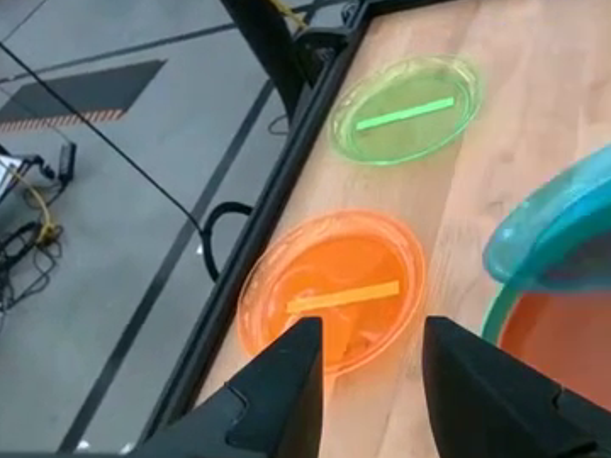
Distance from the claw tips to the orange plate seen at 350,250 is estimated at 13.9 inches.
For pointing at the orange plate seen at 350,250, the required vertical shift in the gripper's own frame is down.
